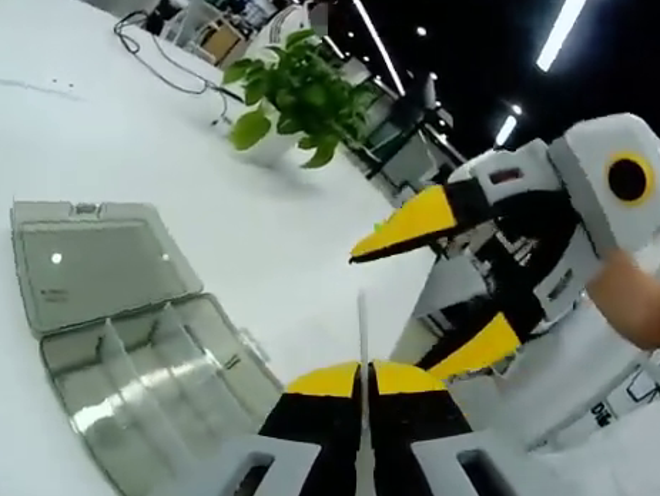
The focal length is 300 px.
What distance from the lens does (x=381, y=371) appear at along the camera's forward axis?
9.7cm

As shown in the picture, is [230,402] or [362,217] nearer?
[230,402]

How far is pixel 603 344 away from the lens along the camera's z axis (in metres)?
1.356

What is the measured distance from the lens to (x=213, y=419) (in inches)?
7.98

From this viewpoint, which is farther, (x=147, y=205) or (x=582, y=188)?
(x=147, y=205)

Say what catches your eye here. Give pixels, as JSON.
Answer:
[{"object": "thin clear divider", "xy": [364, 322]}, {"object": "clear plastic box", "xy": [130, 331]}]

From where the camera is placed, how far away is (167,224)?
0.324 meters

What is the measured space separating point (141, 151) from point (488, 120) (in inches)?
202.96

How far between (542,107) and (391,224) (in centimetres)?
423.8

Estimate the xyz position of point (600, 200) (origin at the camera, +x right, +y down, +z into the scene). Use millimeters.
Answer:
(139, -23, 107)

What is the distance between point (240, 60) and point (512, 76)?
12.784 feet

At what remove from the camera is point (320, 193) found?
0.879m

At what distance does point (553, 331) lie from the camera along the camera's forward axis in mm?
2097

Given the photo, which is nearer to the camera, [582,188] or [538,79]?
[582,188]

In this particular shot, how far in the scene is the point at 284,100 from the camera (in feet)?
1.830

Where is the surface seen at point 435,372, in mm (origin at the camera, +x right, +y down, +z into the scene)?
(42, 53, 112)

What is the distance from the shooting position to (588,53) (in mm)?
1566

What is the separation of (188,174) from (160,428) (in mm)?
368
